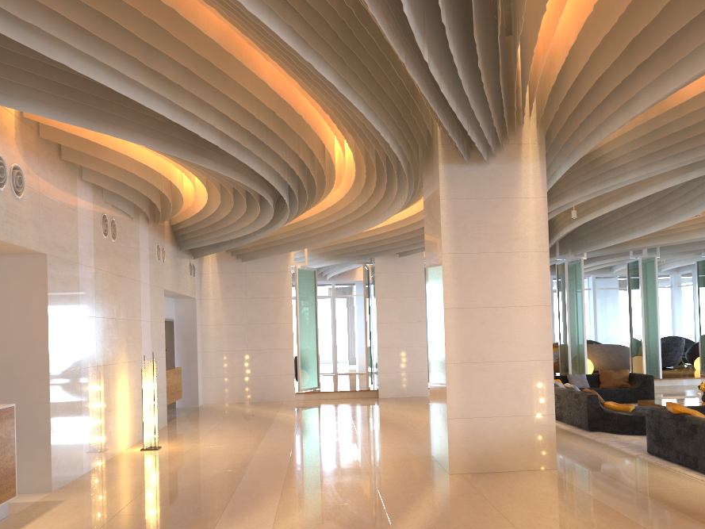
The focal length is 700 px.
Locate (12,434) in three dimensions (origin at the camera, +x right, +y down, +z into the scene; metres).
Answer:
(-3.24, 1.62, 6.70)

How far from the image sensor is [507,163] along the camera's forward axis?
321 inches

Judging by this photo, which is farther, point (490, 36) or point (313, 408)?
point (313, 408)

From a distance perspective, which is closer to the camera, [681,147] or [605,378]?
[681,147]

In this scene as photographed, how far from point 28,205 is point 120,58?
9.20 ft

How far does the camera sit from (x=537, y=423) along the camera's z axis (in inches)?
309

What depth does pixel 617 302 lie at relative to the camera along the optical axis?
25.6 m

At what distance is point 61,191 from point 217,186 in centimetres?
273

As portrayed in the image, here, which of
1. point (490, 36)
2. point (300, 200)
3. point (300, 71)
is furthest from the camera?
point (300, 200)

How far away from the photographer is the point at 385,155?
8.98 m

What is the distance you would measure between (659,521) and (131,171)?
7.44 meters

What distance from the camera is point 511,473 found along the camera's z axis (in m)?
7.71

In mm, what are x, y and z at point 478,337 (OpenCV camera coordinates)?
(1436, 830, 7930)

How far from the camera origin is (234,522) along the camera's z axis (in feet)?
19.9

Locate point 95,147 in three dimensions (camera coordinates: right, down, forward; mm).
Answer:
(-3069, -1383, 8641)

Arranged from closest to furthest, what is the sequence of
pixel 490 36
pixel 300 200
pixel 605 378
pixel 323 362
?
pixel 490 36 → pixel 300 200 → pixel 605 378 → pixel 323 362

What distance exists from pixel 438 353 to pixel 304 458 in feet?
7.80

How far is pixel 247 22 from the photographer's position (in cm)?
499

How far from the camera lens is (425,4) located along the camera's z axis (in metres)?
5.08

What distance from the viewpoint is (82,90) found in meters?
6.16

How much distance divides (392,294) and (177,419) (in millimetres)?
6125

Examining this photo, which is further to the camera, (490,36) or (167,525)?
(490,36)

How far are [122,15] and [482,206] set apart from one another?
4.48 metres
